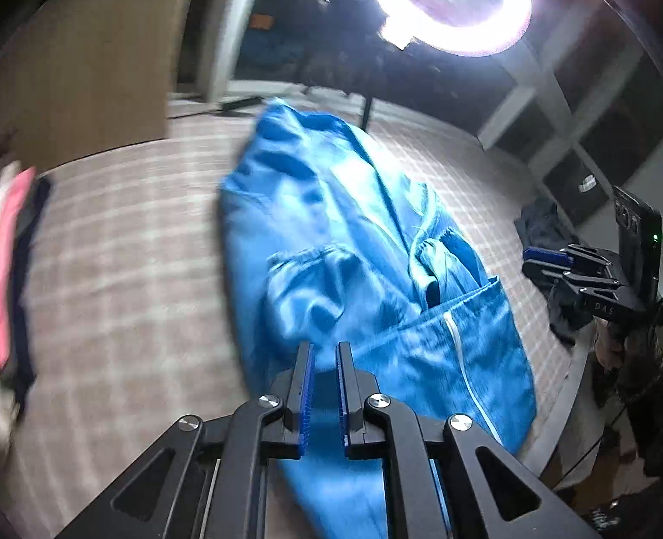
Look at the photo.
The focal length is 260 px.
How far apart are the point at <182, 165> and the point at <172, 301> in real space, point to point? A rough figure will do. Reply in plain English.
Roughly 168 mm.
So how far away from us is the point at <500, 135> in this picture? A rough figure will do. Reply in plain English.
The point at <500, 135> sits about 686 mm away.
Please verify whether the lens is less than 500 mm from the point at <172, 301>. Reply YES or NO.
YES
